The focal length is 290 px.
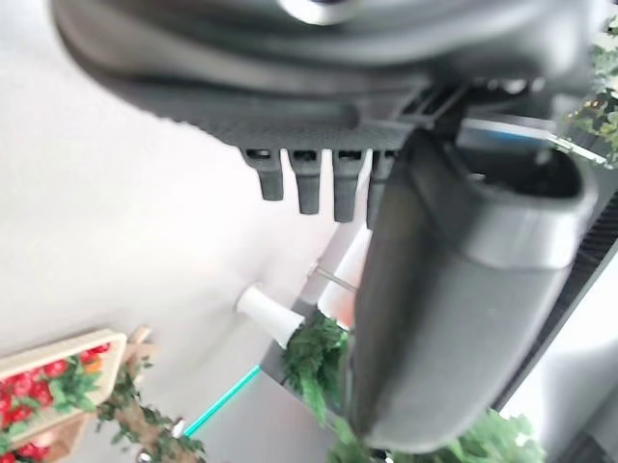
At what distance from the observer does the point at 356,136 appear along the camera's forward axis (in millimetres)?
81

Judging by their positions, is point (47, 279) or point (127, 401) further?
point (127, 401)

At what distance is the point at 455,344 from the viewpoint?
67 millimetres

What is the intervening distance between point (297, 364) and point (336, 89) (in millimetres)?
1675

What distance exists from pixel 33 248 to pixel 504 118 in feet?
3.220

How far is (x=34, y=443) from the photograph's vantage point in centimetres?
88.5

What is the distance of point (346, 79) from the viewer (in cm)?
5.4

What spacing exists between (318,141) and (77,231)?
0.952m

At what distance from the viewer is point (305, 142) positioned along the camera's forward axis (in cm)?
9.2

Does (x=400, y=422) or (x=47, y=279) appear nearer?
(x=400, y=422)

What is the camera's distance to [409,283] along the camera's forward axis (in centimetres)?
6.6

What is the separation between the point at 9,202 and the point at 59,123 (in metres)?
0.197

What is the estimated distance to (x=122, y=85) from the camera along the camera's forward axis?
5.6cm

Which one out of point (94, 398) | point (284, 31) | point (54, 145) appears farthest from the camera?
point (94, 398)

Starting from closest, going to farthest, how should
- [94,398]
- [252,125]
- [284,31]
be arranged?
[284,31] < [252,125] < [94,398]

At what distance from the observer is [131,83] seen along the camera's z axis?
0.055 metres

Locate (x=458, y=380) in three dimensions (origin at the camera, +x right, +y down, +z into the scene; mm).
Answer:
(33, 34, 73)

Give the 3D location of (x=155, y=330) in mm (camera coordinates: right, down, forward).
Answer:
(-775, 408, 1341)

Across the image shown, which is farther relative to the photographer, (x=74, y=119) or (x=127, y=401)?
(x=127, y=401)

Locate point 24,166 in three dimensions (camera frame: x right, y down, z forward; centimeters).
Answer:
(-62.8, -15.7, 60.3)

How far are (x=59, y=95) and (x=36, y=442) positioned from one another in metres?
1.042

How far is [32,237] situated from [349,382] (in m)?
0.917

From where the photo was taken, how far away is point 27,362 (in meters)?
0.775
